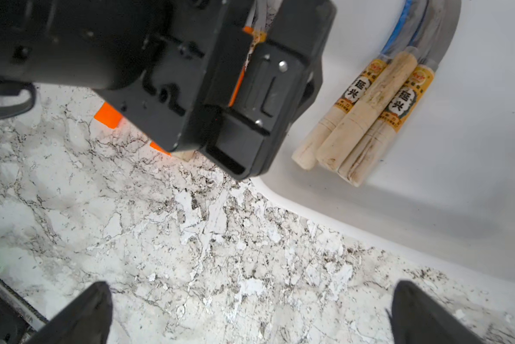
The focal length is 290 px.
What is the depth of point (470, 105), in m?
0.279
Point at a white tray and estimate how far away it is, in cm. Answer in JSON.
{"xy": [485, 197], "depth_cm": 25.9}
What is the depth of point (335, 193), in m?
0.294
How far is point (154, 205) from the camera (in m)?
0.341
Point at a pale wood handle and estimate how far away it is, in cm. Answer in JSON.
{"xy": [344, 138], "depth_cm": 26.7}
